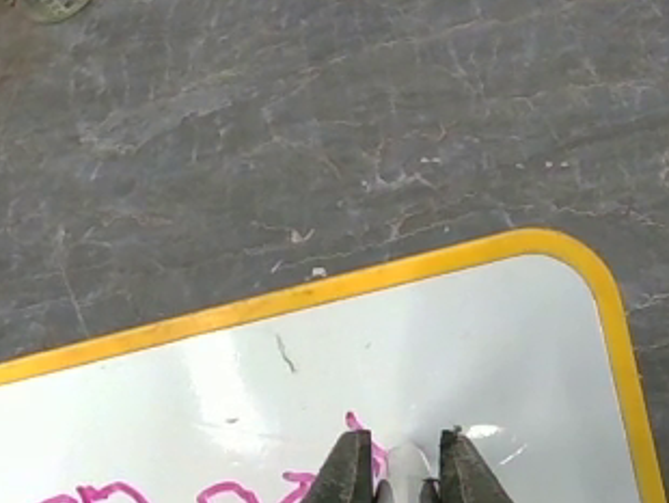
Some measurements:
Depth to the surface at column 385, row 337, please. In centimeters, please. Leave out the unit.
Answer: 20.5
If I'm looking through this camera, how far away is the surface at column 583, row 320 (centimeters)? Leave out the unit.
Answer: 19.2
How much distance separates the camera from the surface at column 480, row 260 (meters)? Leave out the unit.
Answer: 0.197
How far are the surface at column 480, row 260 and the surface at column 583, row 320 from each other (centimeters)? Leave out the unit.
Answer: 2.8
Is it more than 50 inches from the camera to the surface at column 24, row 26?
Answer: No
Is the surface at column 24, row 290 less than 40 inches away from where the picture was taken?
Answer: Yes
